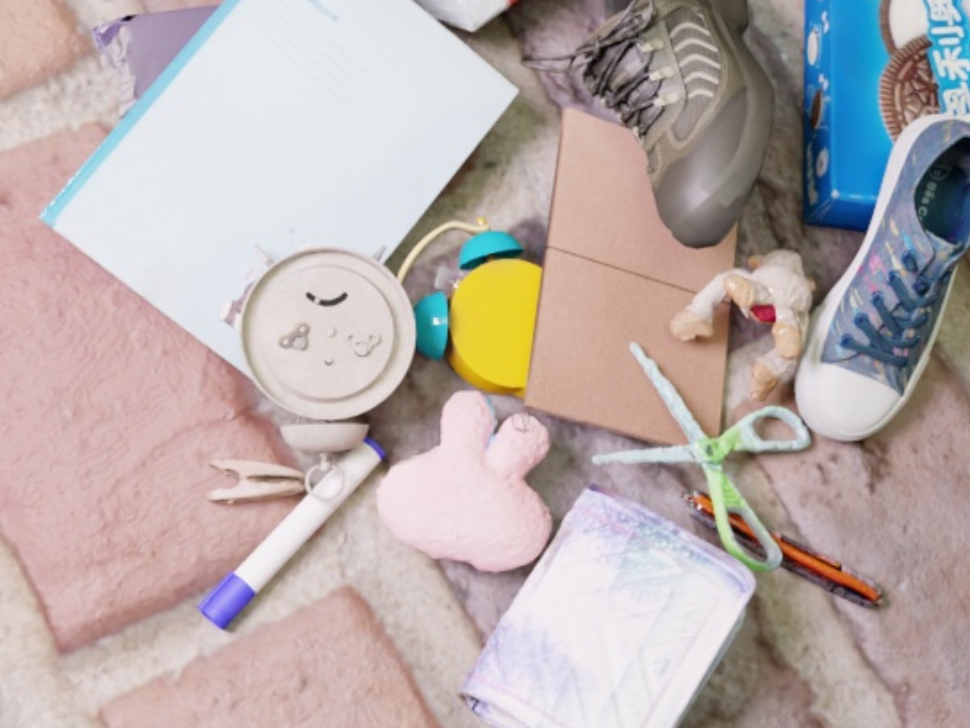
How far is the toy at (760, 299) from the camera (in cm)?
109.4
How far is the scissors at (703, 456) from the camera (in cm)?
105.8
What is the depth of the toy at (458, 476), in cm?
100.5
